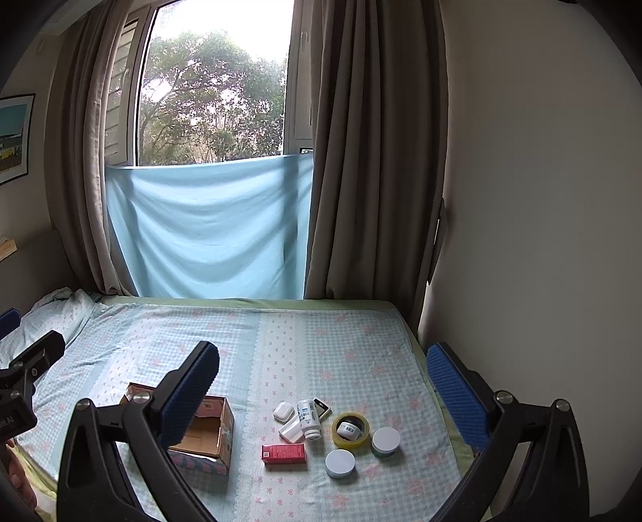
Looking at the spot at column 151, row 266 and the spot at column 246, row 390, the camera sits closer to the spot at column 246, row 390.
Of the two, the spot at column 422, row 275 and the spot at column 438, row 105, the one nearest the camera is the spot at column 438, row 105.
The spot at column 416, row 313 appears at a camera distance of 1123 mm.
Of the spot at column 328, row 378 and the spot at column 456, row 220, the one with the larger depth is the spot at column 456, row 220.
